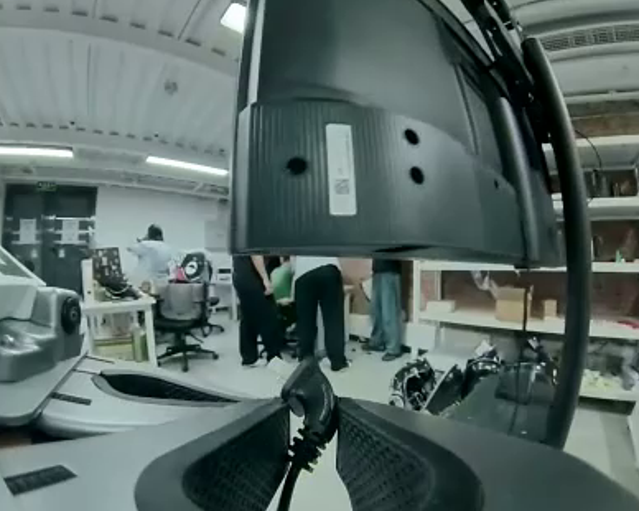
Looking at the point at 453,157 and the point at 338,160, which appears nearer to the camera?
the point at 338,160

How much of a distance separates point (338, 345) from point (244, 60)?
2.390m

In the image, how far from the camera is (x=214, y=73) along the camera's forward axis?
1865 millimetres

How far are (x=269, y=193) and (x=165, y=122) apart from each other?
377.6cm

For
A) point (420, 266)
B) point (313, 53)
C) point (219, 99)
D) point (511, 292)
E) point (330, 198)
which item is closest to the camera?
point (330, 198)

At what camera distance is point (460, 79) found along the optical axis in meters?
0.312

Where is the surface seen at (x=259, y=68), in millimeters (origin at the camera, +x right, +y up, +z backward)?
(-43, 137, -158)

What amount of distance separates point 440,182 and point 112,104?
3.678m

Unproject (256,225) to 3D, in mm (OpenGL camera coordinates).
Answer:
(-37, 18, -144)

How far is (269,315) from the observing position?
227.2 centimetres

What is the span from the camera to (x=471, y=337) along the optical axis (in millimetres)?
2269

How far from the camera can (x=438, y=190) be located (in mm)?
175

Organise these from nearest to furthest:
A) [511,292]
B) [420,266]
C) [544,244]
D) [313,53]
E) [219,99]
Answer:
[313,53]
[544,244]
[511,292]
[420,266]
[219,99]

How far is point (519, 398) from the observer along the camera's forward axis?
1.735 ft

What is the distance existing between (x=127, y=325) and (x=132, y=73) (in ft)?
8.851

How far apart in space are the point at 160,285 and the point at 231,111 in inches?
89.25

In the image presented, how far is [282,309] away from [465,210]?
2.701 m

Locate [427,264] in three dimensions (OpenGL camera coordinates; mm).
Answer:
(934, -71, -2064)

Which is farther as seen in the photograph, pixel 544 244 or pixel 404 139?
pixel 544 244

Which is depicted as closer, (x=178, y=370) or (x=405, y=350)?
(x=178, y=370)

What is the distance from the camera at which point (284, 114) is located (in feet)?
0.503

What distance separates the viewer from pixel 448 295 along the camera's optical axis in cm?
247.6

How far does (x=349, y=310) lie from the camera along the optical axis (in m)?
3.430
